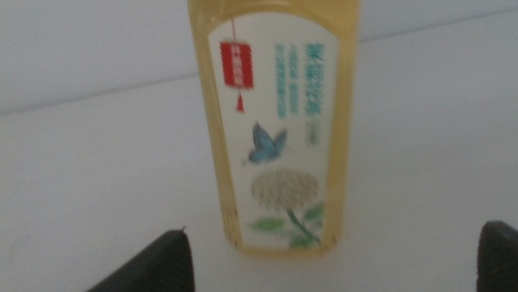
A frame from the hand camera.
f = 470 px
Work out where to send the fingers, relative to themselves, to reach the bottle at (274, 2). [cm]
left: 1.8 cm, up: 6.0 cm, forward: 5.9 cm

